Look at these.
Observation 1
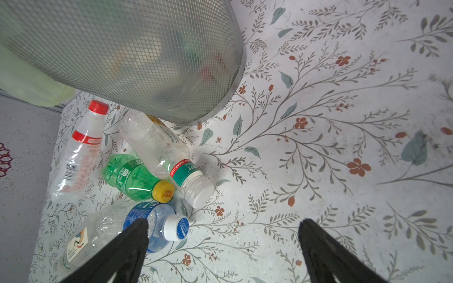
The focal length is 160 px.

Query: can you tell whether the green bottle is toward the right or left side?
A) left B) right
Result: A)
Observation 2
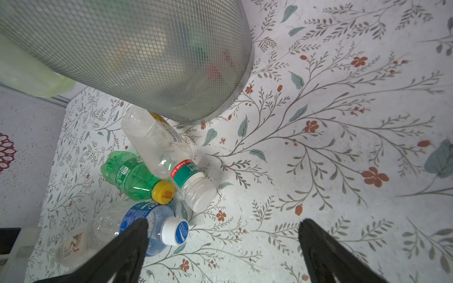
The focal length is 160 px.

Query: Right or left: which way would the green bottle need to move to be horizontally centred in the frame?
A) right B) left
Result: A)
